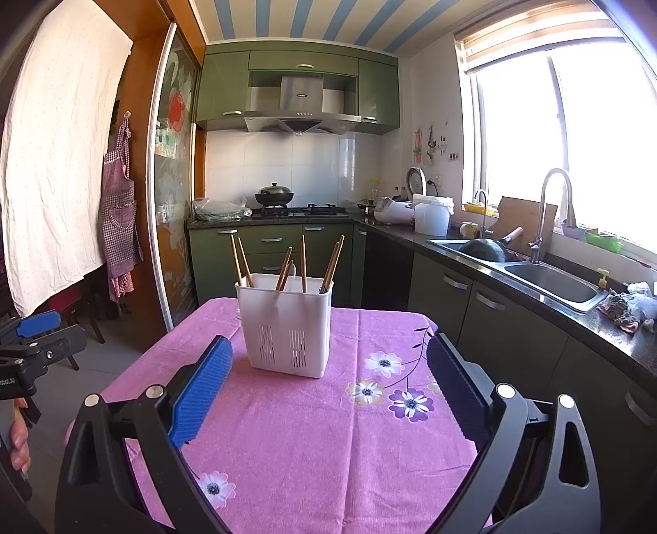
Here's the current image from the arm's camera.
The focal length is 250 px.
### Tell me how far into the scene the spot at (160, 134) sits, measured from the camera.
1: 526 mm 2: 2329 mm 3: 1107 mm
3

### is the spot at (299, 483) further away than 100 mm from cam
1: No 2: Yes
2

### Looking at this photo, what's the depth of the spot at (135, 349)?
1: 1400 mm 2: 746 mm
1

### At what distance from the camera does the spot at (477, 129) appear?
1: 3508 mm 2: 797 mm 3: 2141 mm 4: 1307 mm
4

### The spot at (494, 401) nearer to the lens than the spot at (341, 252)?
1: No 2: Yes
2

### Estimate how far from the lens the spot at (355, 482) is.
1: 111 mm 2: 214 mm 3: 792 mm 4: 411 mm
2

